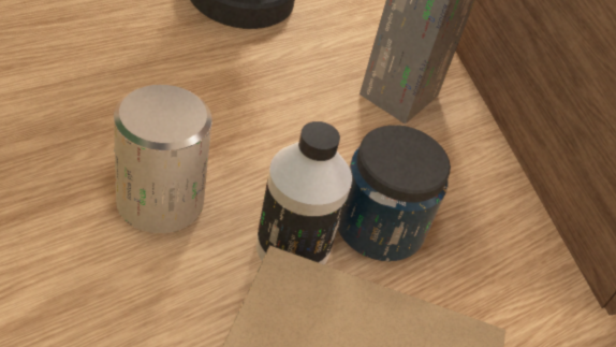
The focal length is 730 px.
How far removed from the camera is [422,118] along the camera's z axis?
80.0 cm

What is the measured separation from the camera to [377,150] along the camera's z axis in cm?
61.3

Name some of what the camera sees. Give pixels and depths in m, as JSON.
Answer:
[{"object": "can", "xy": [161, 157], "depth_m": 0.566}]

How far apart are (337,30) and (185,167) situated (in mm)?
369

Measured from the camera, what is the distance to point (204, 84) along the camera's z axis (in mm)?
778

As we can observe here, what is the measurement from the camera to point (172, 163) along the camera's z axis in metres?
0.574

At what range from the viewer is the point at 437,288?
0.646 meters

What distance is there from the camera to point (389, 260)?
2.131 feet

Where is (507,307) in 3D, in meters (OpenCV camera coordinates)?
(0.178, 0.121, 0.644)

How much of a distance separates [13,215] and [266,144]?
0.772ft

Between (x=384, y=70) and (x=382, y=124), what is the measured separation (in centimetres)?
5.8

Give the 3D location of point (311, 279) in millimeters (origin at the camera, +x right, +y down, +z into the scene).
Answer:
(3, 83, 571)

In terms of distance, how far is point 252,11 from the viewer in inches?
32.80

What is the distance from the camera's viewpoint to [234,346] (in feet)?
1.716
